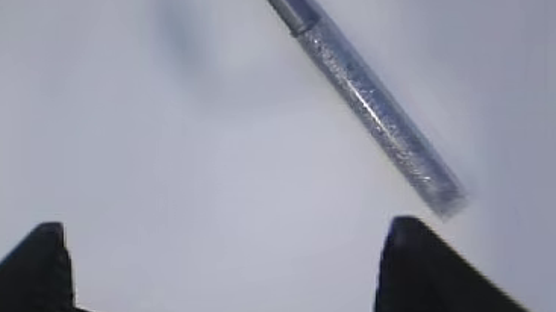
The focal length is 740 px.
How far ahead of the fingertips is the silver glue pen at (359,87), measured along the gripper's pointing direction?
170 mm
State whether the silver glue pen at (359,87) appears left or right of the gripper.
Right
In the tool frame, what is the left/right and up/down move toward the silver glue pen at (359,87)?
59 mm to the right; 50 mm down
